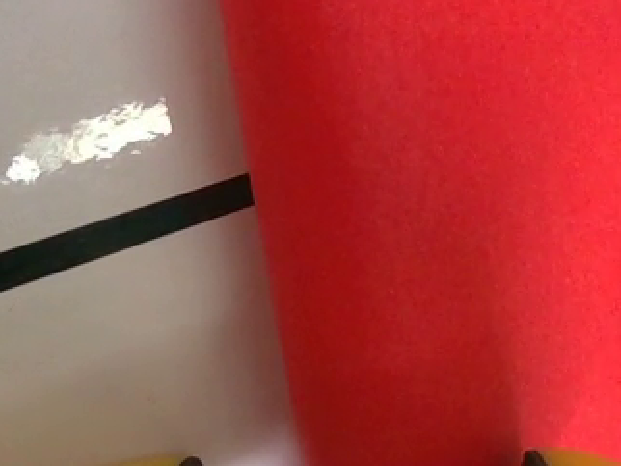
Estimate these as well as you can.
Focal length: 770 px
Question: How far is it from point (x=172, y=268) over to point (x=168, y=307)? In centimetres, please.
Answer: 0.5 cm

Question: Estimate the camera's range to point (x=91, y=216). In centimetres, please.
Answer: 8.3 cm

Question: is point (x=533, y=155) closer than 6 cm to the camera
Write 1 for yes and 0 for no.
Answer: 0

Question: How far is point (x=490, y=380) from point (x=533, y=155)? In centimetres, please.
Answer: 2.9 cm

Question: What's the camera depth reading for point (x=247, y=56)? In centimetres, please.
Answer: 7.7 cm

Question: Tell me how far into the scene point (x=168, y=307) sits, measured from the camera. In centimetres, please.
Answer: 8.9 cm

